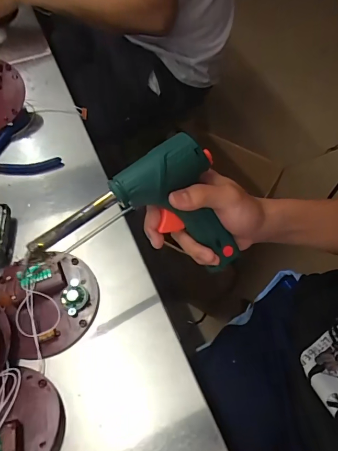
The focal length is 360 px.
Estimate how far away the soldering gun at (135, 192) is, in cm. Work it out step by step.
Edges: (33, 240), (237, 256)
Real span ~ 19.2 cm
Span in the image = sqrt((237 - 33)**2 + (256 - 240)**2) = 205 px
Distance = focal length * real span / span in the image = 360 * 19.2 / 205 = 33.7 cm
